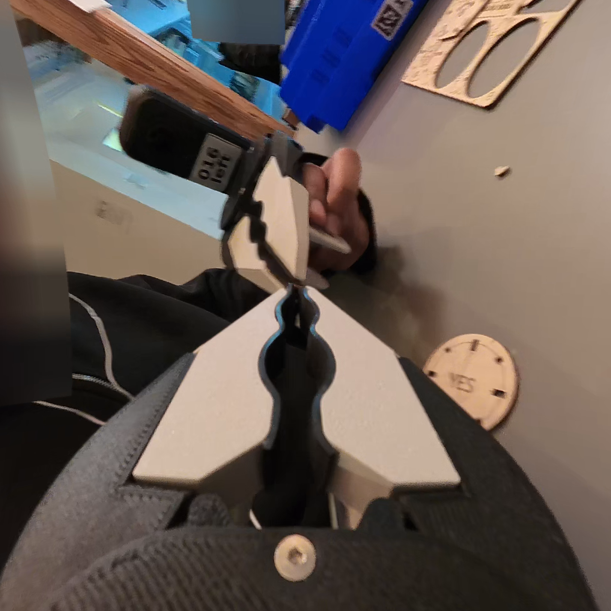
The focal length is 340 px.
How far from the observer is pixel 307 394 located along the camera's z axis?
1.028 ft

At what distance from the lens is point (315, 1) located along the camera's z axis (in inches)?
21.68

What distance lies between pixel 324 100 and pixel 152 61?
163.7cm

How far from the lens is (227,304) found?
417 millimetres

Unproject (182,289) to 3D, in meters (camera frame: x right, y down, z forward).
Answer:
(-0.157, -0.019, 0.436)

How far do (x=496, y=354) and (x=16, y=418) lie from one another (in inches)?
12.32

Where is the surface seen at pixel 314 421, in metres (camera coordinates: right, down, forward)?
(0.002, 0.026, 0.075)

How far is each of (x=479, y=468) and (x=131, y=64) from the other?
2.13 metres

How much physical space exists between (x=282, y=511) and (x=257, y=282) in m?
0.18

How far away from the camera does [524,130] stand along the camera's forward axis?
0.693ft

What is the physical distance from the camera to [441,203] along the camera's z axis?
252 millimetres

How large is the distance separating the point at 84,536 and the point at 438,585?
54 mm

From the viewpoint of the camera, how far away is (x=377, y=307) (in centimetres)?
26.8

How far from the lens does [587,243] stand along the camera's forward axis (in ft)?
0.51

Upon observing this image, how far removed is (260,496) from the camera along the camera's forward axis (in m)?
0.26

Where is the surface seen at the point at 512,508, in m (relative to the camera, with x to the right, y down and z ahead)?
(0.036, 0.035, 0.059)

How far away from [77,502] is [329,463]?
0.153 feet

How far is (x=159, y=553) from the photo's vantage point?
48 mm
